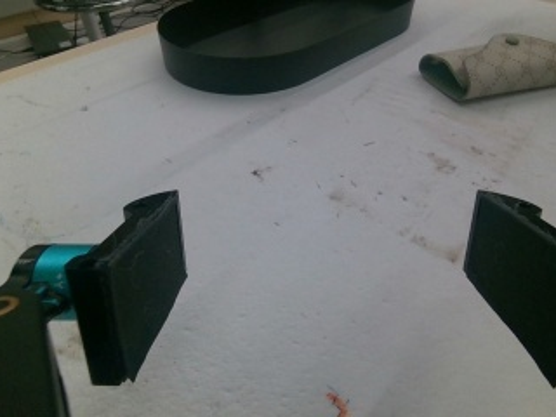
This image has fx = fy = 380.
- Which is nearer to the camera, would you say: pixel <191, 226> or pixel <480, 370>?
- Pixel <480, 370>.
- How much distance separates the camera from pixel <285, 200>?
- 21.7 cm.
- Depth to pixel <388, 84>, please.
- 32.7 cm.
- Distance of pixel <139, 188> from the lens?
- 22.7 cm.
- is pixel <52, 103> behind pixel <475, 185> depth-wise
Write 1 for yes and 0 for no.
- 1
